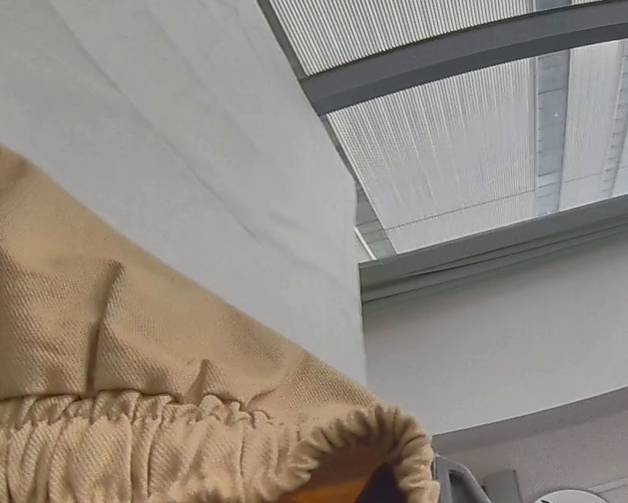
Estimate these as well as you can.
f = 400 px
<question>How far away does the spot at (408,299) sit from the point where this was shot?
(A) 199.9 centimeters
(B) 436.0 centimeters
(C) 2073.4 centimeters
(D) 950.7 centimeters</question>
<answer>A</answer>
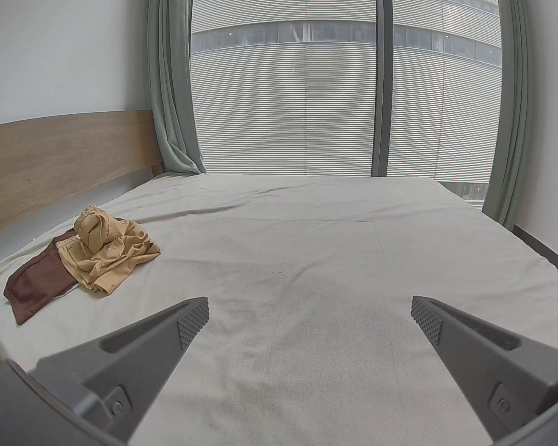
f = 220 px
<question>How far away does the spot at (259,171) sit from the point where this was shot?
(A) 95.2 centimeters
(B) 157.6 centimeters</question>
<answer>B</answer>
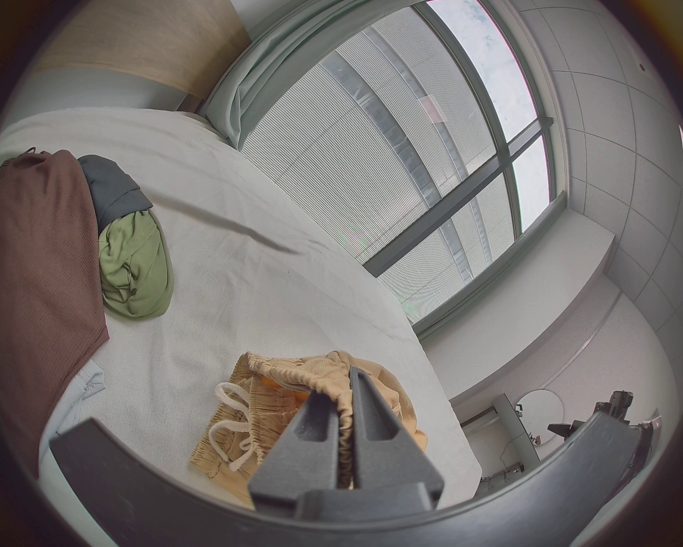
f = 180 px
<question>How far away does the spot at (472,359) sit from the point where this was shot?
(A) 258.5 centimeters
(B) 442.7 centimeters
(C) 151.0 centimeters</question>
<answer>C</answer>
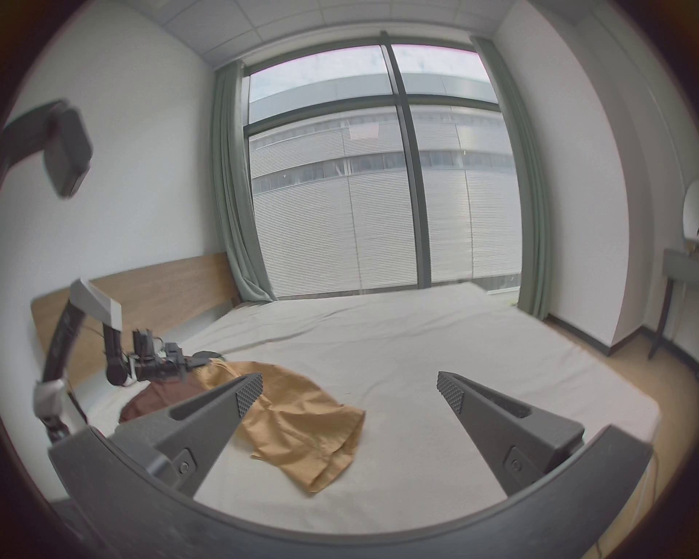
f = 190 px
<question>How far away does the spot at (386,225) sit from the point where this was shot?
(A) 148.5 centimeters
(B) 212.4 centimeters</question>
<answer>A</answer>
